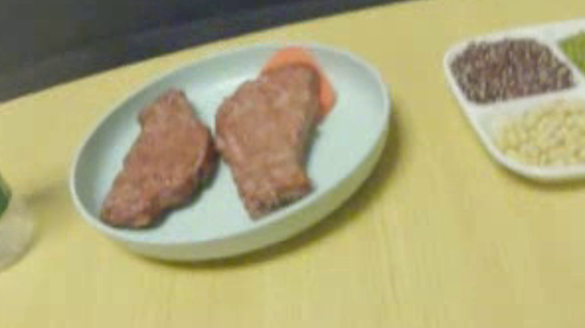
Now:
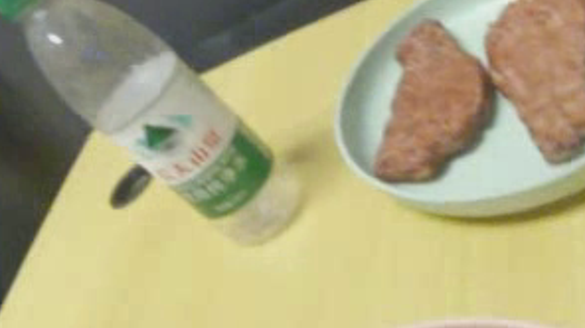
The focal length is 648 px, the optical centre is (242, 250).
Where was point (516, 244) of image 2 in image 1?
[214, 286]
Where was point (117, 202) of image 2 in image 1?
out of view
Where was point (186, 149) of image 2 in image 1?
out of view
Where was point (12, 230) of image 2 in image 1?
out of view
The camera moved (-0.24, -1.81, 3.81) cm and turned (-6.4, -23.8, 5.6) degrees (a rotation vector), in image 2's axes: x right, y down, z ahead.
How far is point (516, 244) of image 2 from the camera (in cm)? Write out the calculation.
In image 1: (214, 286)
Lens distortion: too large to triangulate
Depth by eye ≈ 29.2 cm
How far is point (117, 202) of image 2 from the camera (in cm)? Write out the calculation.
In image 1: out of view, so can't triangulate
Depth by eye ≈ 58.5 cm
